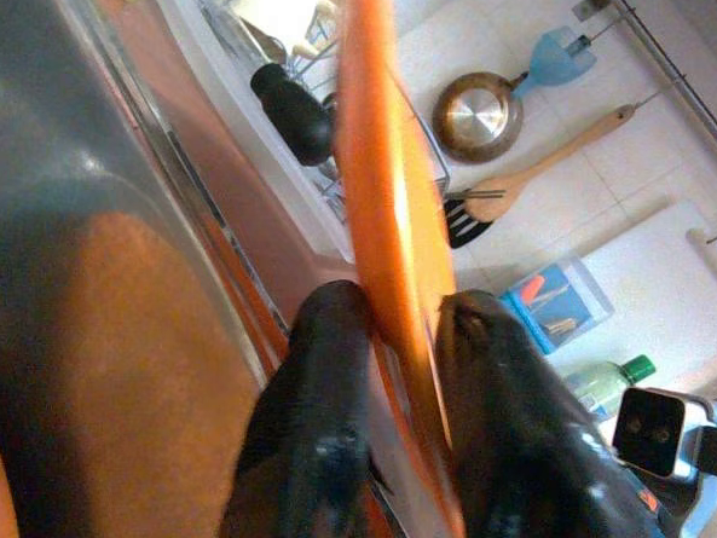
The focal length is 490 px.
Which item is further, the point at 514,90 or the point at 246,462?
the point at 514,90

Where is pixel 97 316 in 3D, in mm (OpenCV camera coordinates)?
(-105, 19, 195)

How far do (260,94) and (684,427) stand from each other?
334 mm

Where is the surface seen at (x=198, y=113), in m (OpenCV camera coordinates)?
(-0.102, -0.099, 0.309)

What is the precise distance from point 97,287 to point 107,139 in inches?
2.37

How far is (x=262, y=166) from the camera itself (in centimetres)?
35.3

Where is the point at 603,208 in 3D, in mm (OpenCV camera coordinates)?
(361, -88, 713)

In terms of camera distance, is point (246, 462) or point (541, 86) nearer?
point (246, 462)

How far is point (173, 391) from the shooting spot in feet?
0.606

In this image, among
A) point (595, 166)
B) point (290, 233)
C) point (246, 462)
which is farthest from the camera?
point (595, 166)

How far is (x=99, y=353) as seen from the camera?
193 millimetres

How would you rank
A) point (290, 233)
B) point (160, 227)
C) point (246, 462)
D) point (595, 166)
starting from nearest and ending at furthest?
point (246, 462)
point (160, 227)
point (290, 233)
point (595, 166)

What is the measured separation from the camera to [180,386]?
0.185 metres

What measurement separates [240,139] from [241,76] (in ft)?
0.171

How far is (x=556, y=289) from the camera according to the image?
0.651 metres

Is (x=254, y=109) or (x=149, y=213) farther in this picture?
(x=254, y=109)

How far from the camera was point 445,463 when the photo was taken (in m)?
0.084

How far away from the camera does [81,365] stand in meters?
0.194

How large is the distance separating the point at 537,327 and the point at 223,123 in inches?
19.64

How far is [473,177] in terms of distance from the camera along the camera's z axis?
761 millimetres

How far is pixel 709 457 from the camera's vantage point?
235mm

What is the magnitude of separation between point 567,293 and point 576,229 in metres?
0.123

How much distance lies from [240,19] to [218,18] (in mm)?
30
